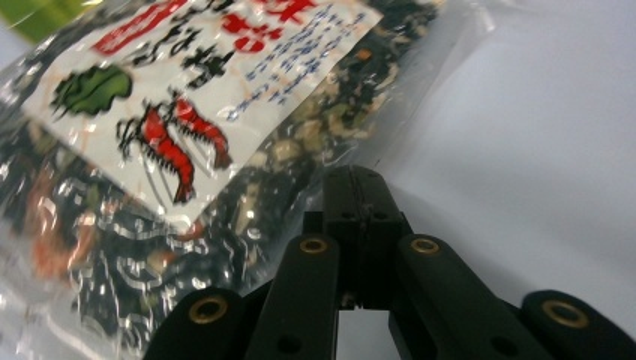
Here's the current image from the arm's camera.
Measured from the camera, the bag located at (173, 135) is 0.107 metres away.
In the depth comparison of the surface at (455, 80) and the surface at (417, 299), the closer one is the surface at (417, 299).
distance from the bag located at (173, 135) to the surface at (429, 108) is roughly 0.097 metres
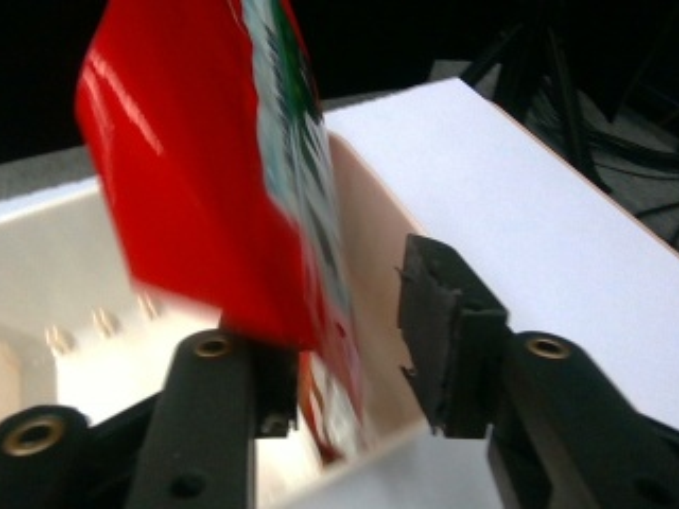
Measured from the camera, the surface at (366, 34) is 1.195 metres away.
In the depth comparison of the surface at (455, 204) and the surface at (616, 321), the closer one is the surface at (616, 321).
distance from the surface at (455, 204) to the surface at (18, 43) is roughly 1.095 metres
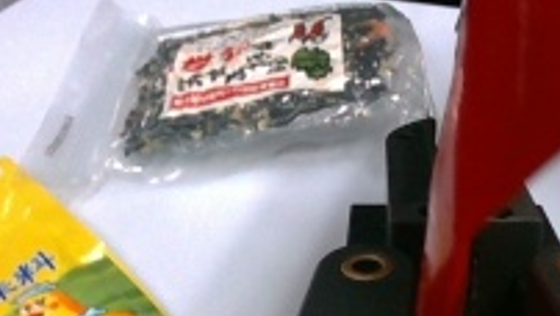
Measured from the camera, the surface at (253, 306) is 0.302 metres away.
In the depth comparison of the surface at (167, 65) and the surface at (397, 92), the closer one is the surface at (397, 92).
distance from the surface at (253, 306) to the surface at (95, 195) is roughly 0.130 metres
